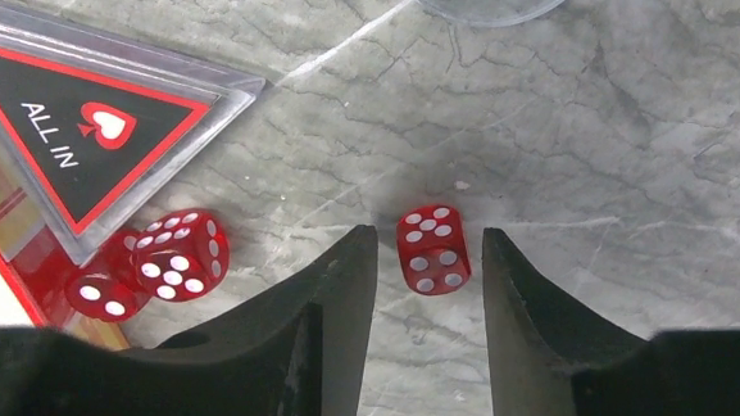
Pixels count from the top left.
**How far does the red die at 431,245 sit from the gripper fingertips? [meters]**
0.003m

